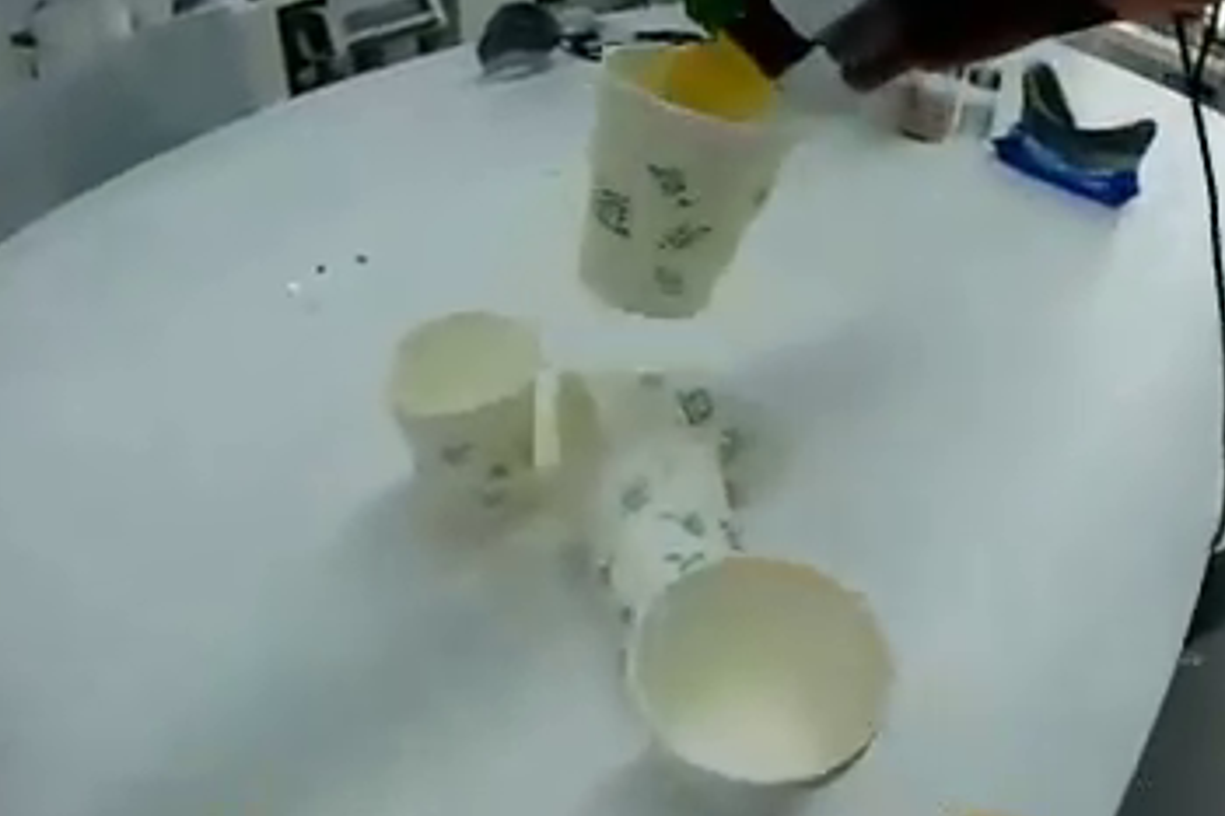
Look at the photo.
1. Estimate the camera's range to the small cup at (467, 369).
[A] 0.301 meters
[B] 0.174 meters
A
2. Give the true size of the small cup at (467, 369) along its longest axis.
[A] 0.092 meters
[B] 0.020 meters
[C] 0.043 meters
A
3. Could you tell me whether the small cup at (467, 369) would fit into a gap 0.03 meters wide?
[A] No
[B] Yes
A
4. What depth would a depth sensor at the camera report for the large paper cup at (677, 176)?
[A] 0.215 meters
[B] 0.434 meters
A
